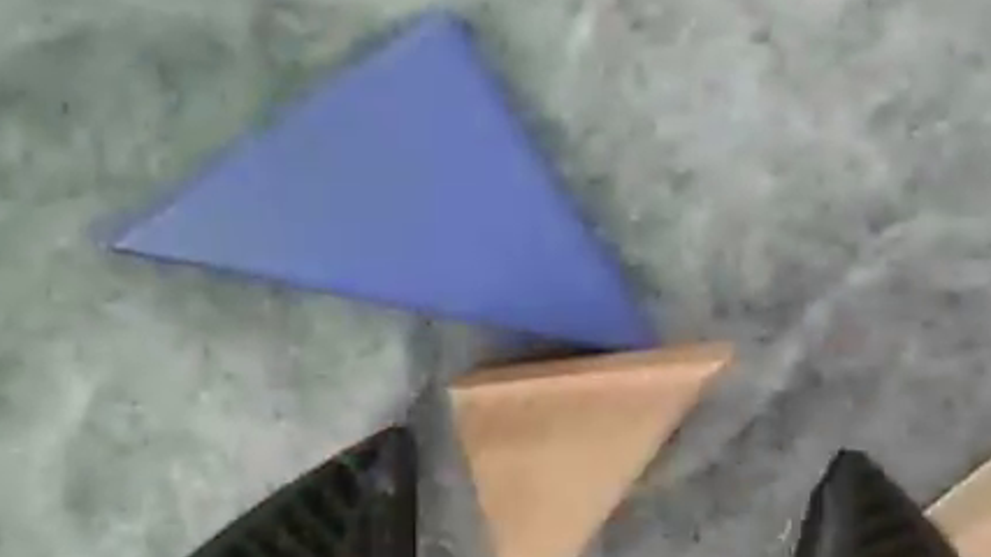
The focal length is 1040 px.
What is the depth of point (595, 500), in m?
0.126
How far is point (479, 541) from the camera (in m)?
0.137
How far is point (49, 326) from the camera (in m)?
0.130
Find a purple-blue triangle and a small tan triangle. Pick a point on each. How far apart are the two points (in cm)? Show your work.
Purple-blue triangle: pixel (393, 193), depth ≈ 11.8 cm
Small tan triangle: pixel (558, 442), depth ≈ 12.4 cm
Gap across the image ≈ 3.4 cm
Depth gap = 12.4 − 11.8 = 0.6 cm
Distance = √(gap across the image² + depth gap²) = √(3.4² + 0.6²) = 3.5 cm
